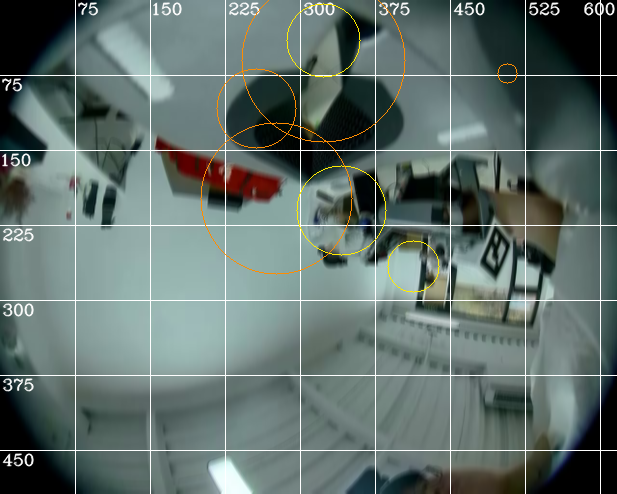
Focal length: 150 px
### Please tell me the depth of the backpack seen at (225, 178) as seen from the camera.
Depth: 0.47 metres.

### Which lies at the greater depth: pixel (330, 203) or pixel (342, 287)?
That would be pixel (342, 287).

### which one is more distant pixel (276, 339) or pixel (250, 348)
Pixel (276, 339) is farther.

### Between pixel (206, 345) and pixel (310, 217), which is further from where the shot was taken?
The more distant is pixel (310, 217).

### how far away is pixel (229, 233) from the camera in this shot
1.13 metres, roughly.

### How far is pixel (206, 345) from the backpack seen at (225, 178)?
Approximately 1.36 metres.

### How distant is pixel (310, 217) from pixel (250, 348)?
Around 1.55 metres, point to point.

